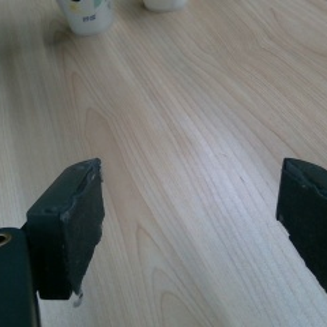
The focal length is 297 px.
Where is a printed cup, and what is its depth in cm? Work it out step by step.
Location: (85, 14)
Endpoints: (65, 17), (112, 17)
Size in pixels = 112 − 65 = 47 px
True size ≈ 5.1 cm
Distance = focal length × true size ÷ size in pixels = 297 × 5.1 ÷ 47 = 32.2 cm
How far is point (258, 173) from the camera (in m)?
0.21
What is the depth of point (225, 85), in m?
0.27
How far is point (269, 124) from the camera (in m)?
0.24
